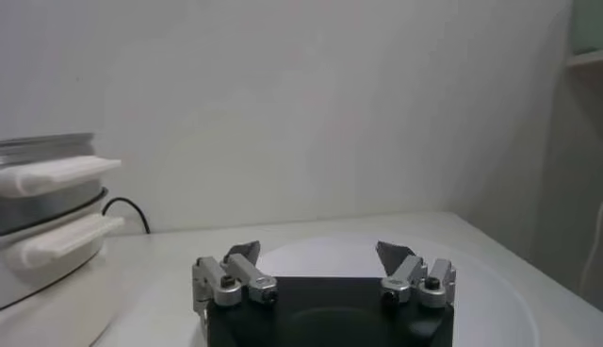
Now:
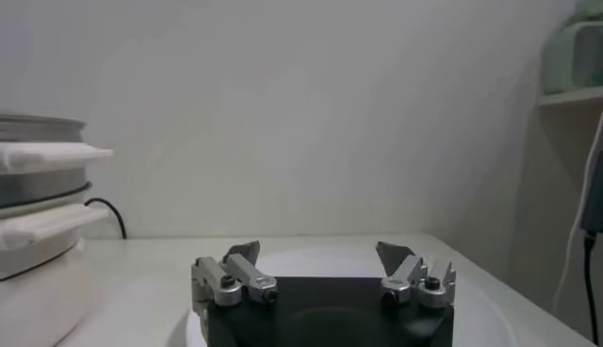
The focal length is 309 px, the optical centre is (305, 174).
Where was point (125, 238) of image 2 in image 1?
[148, 232]
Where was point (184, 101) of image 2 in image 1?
[190, 94]
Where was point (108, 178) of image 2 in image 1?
[126, 176]
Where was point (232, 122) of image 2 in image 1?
[240, 111]
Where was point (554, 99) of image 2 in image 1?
[584, 59]
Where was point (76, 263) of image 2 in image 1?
[101, 269]
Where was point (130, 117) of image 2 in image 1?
[140, 115]
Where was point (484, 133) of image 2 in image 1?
[505, 102]
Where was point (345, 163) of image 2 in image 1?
[358, 145]
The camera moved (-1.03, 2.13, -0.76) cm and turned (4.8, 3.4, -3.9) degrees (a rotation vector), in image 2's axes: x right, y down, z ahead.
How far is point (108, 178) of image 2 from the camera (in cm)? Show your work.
Same point in image 1: (126, 176)
Lens distortion: small
With the camera's turn undone = (126, 176) rotated by (-4.8, -3.4, 3.9) degrees = (100, 189)
Disparity in y = 189 - 178 = 11 px
Pixels from centre = 189 - 174 = 15 px
Depth = (focal length · move down - pixels from centre · move ahead) / disparity = (309 · 2.13 - 15 · (-0.76)) / 11 = (658.17 - (-11.4)) / 11 = 669.57 / 11 = 60.9 cm
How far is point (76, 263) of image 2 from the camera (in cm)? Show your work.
Same point in image 1: (101, 269)
Lens distortion: small
With the camera's turn undone = (101, 269) rotated by (-4.8, -3.4, 3.9) degrees = (60, 287)
Disparity in y = 287 - 263 = 24 px
Pixels from centre = 287 - 174 = 113 px
Depth = (focal length · move down - pixels from centre · move ahead) / disparity = (309 · 2.13 - 113 · (-0.76)) / 24 = (658.17 - (-85.88)) / 24 = 744.05 / 24 = 31.0 cm
